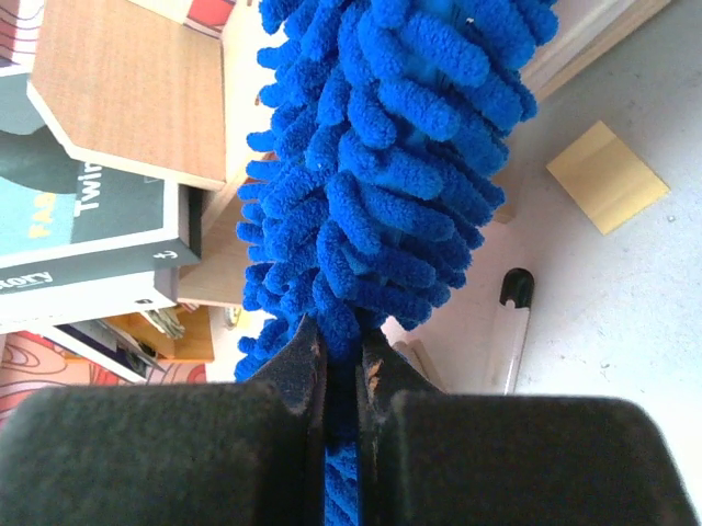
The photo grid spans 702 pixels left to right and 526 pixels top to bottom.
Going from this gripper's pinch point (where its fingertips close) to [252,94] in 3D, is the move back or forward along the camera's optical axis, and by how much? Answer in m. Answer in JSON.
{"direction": "forward", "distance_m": 0.119}

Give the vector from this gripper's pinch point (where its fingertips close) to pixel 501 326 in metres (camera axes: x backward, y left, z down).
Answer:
(-0.226, -0.133, 0.033)

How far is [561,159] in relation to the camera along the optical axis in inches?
14.12

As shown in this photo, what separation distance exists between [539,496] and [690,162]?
1.154 feet

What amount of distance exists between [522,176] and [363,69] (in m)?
0.329

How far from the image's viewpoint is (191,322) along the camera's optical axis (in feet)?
3.026

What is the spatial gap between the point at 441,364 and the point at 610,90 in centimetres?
28.0

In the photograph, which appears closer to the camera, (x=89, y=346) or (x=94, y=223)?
(x=94, y=223)

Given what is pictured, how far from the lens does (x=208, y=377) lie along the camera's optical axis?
0.918 m

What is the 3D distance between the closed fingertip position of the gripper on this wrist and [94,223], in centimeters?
20.6

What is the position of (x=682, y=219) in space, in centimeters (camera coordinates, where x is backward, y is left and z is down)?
(-29.1, -22.5, -3.3)

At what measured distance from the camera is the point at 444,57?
0.094 meters

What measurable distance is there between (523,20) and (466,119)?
0.025 m

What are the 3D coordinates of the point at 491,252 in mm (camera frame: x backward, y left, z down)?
(-407, -133, -14)

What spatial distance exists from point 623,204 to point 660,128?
5.8cm

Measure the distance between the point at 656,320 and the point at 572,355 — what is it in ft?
0.210

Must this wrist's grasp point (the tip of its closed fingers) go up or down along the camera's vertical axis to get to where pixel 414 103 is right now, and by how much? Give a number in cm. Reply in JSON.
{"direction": "up", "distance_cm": 5.5}

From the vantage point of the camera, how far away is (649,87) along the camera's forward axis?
31.9 cm

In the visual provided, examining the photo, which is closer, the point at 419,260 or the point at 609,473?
the point at 609,473

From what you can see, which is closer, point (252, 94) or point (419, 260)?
point (419, 260)

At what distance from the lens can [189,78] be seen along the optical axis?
304mm

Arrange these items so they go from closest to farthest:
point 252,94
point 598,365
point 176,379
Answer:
1. point 252,94
2. point 598,365
3. point 176,379

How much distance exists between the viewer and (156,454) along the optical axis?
3.3cm

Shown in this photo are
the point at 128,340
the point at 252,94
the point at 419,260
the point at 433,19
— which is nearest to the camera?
the point at 433,19

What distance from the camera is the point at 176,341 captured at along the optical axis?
0.877m

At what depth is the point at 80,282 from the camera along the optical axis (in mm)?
293

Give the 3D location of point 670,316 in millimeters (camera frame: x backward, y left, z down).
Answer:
(-289, -215, 32)
